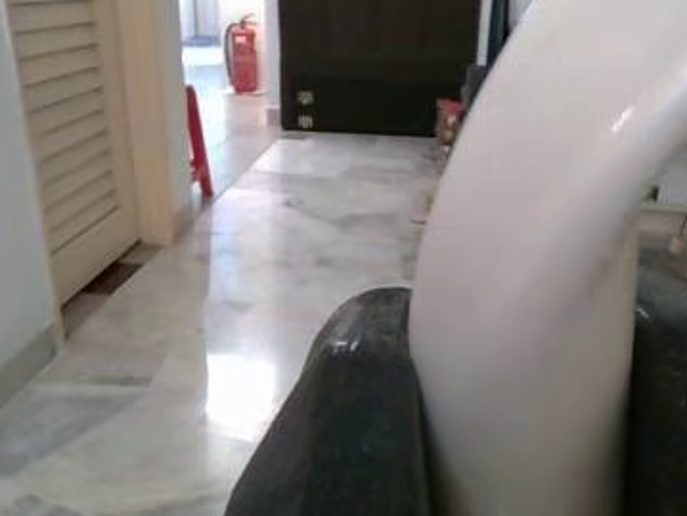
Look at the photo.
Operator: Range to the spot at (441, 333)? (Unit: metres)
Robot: Roughly 0.067 metres from the viewpoint.
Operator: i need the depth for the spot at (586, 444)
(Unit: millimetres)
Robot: I'd say 65 millimetres.
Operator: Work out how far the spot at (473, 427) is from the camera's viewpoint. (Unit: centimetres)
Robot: The camera is 6.6 centimetres from the spot at (473, 427).
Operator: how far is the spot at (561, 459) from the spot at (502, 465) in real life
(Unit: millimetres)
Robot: 5 millimetres or so.
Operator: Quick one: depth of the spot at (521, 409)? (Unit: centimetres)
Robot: Roughly 6.3 centimetres.
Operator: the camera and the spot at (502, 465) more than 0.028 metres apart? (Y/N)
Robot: Y
